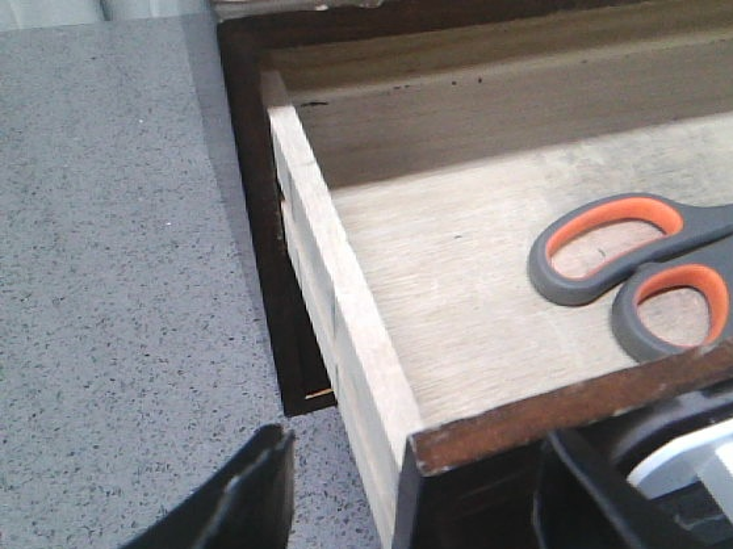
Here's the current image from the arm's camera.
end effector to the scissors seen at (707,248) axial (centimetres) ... 14.6
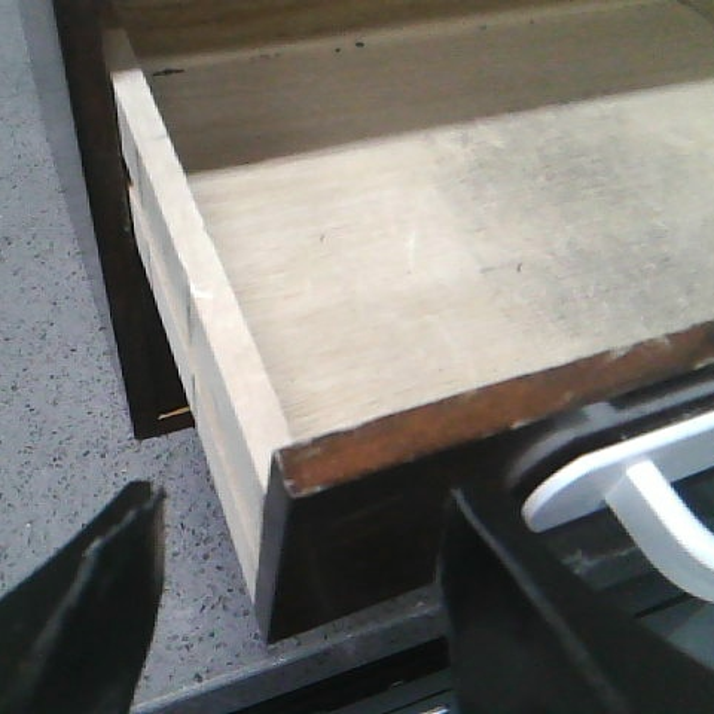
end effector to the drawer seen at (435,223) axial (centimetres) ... 16.8
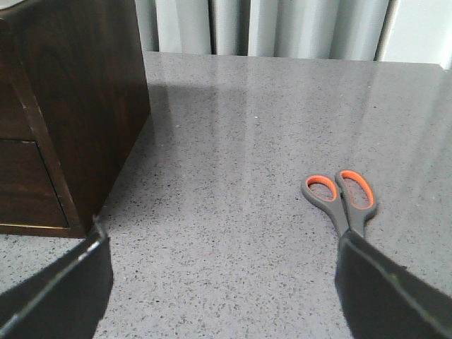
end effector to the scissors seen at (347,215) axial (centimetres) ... 21.5
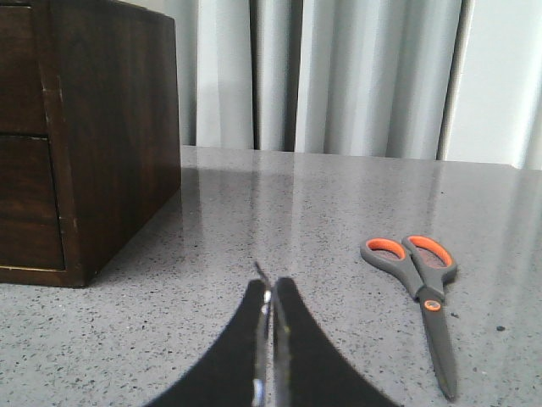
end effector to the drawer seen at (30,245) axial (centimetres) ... 17.5
